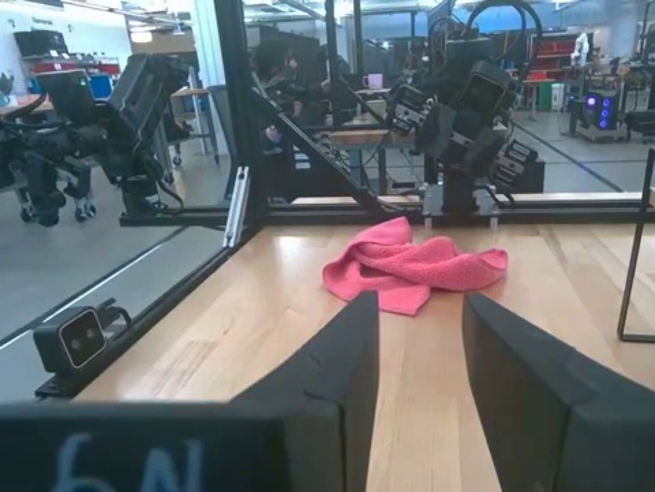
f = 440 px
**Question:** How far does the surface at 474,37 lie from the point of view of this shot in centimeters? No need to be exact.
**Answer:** about 57 cm

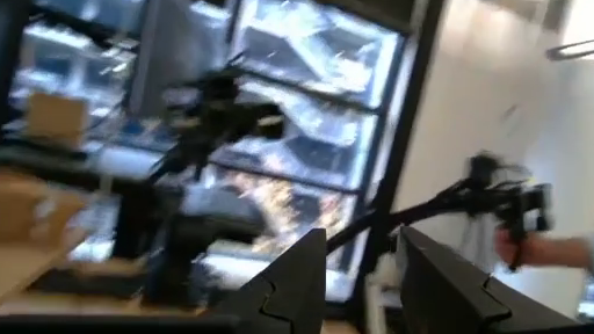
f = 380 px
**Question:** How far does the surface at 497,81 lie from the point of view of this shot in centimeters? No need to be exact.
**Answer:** about 295 cm

